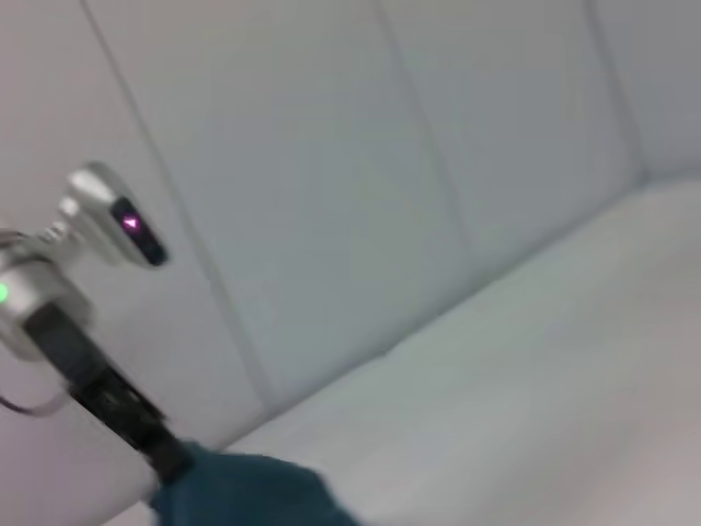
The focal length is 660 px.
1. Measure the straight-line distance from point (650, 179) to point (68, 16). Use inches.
37.9 inches
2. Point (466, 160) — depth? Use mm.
999 millimeters
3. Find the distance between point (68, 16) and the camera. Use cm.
73.3 centimeters
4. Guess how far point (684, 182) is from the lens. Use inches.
43.6 inches
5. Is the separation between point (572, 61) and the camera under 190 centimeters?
yes
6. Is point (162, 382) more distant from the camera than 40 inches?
no
